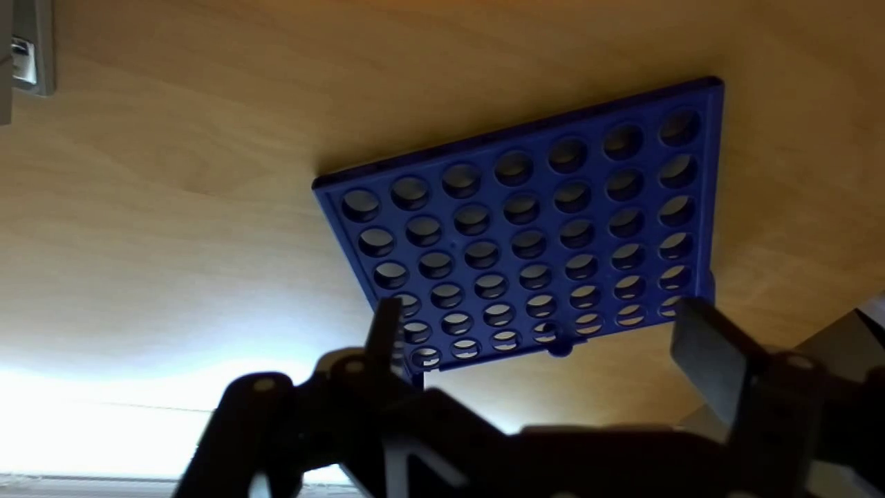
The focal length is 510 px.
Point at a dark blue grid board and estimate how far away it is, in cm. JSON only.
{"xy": [628, 149], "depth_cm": 32.6}
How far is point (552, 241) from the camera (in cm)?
36.4
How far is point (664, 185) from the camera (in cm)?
34.2
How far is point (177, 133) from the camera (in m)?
0.30
